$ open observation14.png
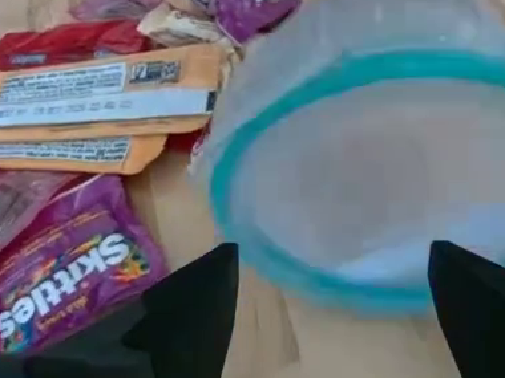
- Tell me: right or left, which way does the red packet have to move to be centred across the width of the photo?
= right
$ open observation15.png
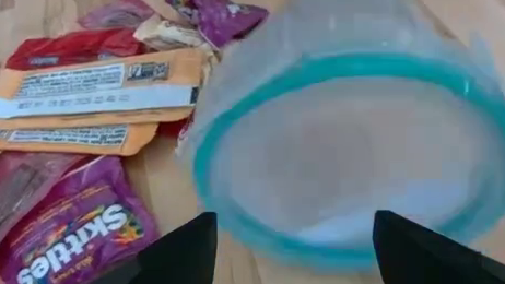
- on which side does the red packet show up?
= left
